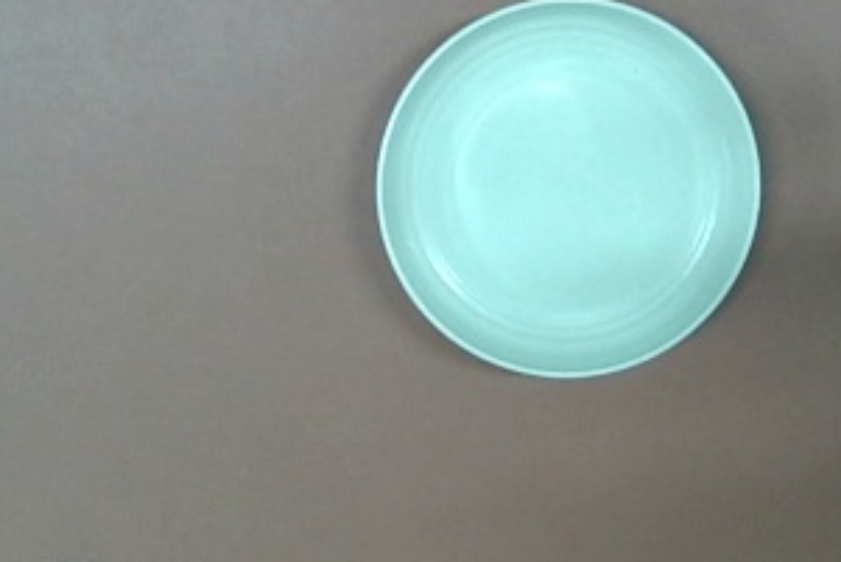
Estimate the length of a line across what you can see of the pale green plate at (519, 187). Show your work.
Real size ≈ 18.3 cm
Edge pixels: (378, 187), (758, 187)
Size in the image = 758 - 378 = 380 px
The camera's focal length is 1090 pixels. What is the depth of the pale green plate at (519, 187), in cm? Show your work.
Depth = focal length · real size / size in the image = 1090 · 18.3 / 380 = 52.5 cm
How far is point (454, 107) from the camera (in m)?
0.530
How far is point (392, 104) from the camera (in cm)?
53.5
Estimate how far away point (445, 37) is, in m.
0.533
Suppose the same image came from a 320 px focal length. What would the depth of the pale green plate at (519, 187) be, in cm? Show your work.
Depth = focal length · real size / size in the image = 320 · 18.3 / 380 = 15.4 cm
